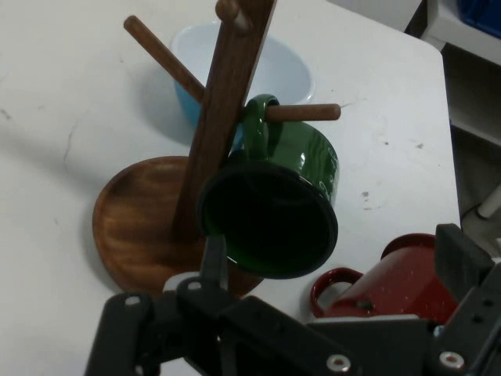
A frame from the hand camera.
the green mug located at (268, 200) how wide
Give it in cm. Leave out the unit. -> 7.6
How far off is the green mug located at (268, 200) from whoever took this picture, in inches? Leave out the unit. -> 13.9
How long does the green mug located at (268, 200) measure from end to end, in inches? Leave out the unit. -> 4.2
